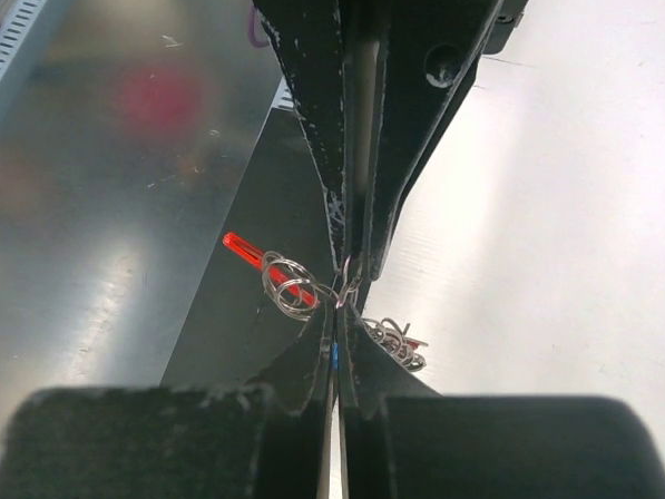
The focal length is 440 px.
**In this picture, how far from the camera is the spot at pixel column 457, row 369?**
399 mm

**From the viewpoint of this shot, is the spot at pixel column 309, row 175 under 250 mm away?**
No

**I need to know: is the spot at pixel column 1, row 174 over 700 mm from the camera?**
No

